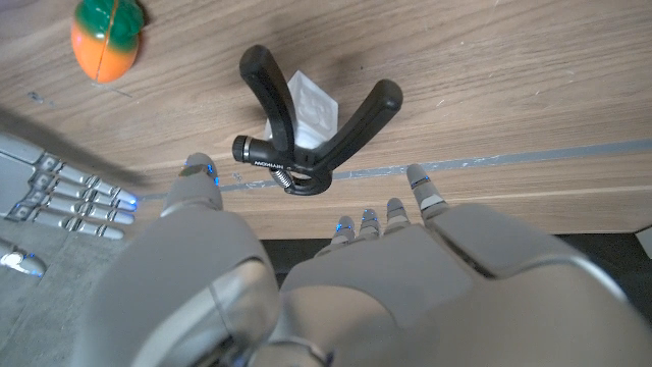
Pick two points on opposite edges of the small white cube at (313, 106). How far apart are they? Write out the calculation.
True size ≈ 5.9 cm
Opposite edges: (311, 80), (318, 145)
Size in pixels = √((318 - 311)² + (145 - 80)²) = 65 px
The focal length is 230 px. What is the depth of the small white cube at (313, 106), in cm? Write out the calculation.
Depth = focal length × true size / size in pixels = 230 × 5.9 / 65 = 20.9 cm
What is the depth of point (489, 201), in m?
0.366
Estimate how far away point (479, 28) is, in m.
0.168
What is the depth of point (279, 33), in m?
0.181
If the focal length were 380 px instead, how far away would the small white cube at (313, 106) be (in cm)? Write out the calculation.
Depth = focal length × true size / size in pixels = 380 × 5.9 / 65 = 34.5 cm
